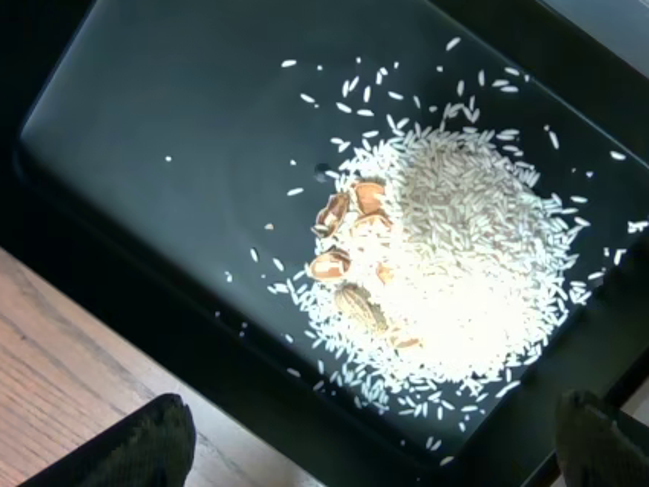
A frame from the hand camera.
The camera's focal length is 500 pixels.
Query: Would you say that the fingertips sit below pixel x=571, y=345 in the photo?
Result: Yes.
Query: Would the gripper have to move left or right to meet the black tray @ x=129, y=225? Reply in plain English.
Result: I'm going with left.
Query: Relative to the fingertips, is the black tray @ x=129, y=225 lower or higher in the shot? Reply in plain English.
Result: The black tray @ x=129, y=225 is higher in the shot.
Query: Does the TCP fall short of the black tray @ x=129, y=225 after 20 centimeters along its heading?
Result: no
